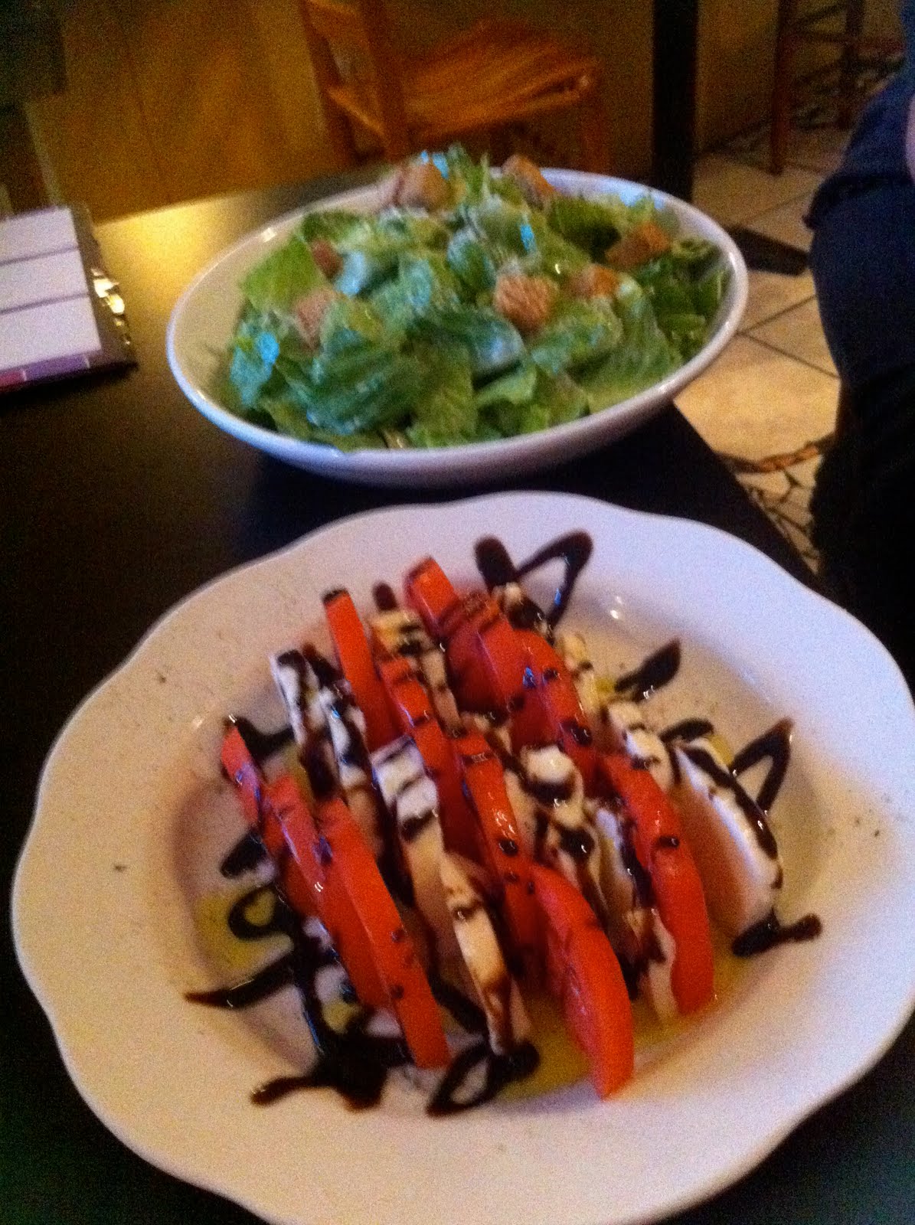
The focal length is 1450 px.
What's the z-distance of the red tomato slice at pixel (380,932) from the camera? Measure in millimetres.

363 millimetres

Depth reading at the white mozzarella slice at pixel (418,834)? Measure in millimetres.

384 millimetres

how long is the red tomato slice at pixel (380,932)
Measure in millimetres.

72 millimetres

